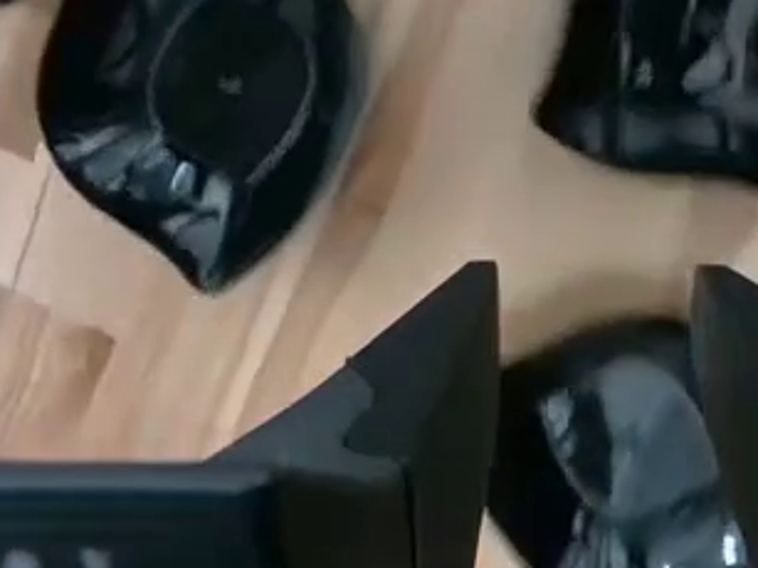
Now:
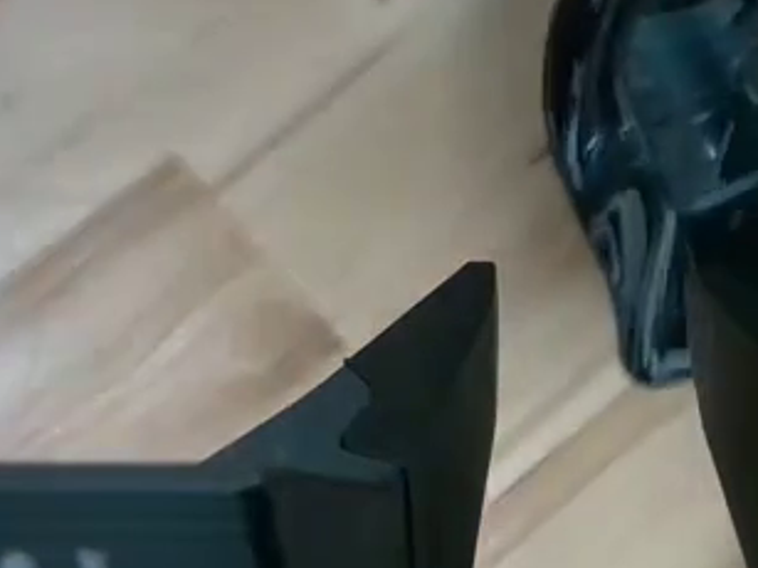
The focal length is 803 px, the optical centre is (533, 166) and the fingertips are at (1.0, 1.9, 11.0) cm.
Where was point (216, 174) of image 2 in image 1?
[9, 279]
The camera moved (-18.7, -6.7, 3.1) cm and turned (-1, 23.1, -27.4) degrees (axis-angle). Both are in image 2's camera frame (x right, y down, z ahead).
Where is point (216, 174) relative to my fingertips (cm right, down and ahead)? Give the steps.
Same point in image 1: (9, 279)
Lens distortion: small
Corrected for the turn = (9, 279) rotated by (1, -23.1, 27.4) degrees = (-639, -167)
Parallax in x = -639 - 216 = -855 px
Pixels from centre = -639 - 533 = -1172 px
Depth = (focal length × move right - pixels from centre × move ahead) / parallax = (803 × (-18.7) - (-1172) × 3.1) / (-855) = (-15016.1 - (-3633.2)) / (-855) = -11382.9 / (-855) = 13.3 cm
Right of the camera = (x - centre x) × depth / focal length = (216 - 533) × 13.3 / 803 = -5.3 cm
Down from the camera = (y - centre y) × depth / focal length = (174 - 166) × 13.3 / 803 = 0.1 cm
Offset = (right, down, depth) - fingertips = (-5.3, 0.1, 13.3) - (1.0, 1.9, 11.0) = (-6.3, -1.8, 2.3) cm
Would the fingertips close on that exact spot? no
